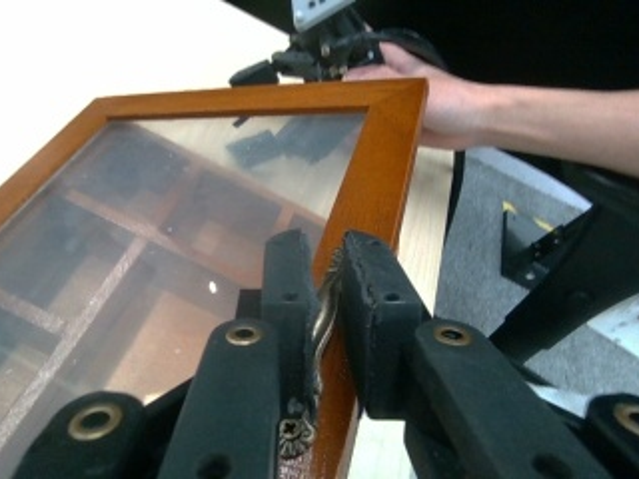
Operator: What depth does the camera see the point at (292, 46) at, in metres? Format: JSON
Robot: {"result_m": 0.374}
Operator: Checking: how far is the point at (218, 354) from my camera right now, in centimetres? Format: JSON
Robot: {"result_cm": 6.7}
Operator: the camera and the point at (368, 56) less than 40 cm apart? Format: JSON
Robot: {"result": true}
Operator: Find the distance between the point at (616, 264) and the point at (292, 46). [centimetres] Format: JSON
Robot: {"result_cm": 36.4}
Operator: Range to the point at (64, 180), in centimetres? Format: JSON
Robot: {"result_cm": 23.4}
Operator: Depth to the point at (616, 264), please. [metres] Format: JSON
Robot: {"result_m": 0.435}
